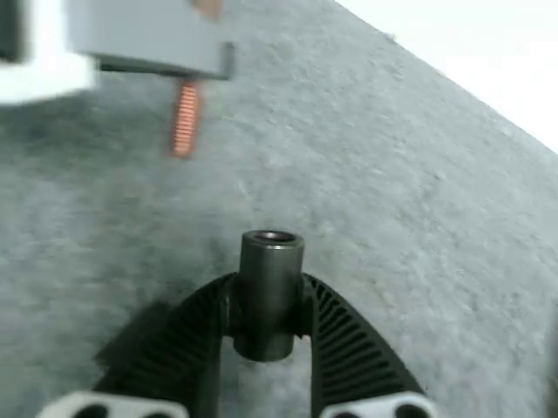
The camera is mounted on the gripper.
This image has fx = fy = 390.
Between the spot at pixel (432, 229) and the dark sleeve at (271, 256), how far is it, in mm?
190 mm
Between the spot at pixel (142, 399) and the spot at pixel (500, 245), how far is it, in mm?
274 mm
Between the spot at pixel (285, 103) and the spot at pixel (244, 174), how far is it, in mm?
92 mm
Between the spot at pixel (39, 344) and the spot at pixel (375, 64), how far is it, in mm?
364 mm
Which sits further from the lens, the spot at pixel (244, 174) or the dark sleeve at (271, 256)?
the spot at pixel (244, 174)
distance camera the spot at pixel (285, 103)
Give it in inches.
12.3 in
